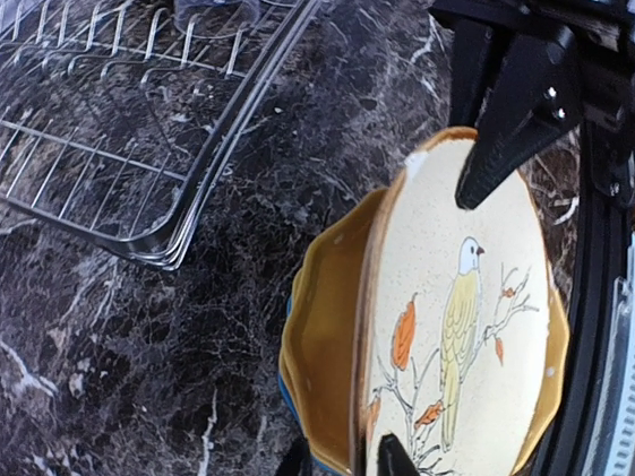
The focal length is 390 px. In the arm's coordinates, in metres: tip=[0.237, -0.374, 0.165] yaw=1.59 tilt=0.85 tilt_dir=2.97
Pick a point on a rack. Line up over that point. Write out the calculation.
Rack: pixel (118, 111)
Spot straight below the gripper: (345, 450)
Gap right in the image ≈ -0.168 m
Gap up in the image ≈ 0.239 m
Image right, in the arm's axes = (cos(yaw), sin(yaw)) = (cos(1.59), sin(1.59)) = (-0.019, 1.000)
Image up, in the arm's axes = (-sin(yaw), cos(yaw)) = (-1.000, -0.019)
Move = gap right · image right + gap up · image up = -0.168 · (-0.019, 1.000) + 0.239 · (-1.000, -0.019) = (-0.236, -0.173) m
Goal = tip + move = (0.237, -0.374) + (-0.236, -0.173) = (0.001, -0.547) m
Length of the move = √((-0.236)² + (-0.173)²) = 0.293 m
Lined up to begin with (within 0.02 m)? 0.293 ≥ 0.02, so no
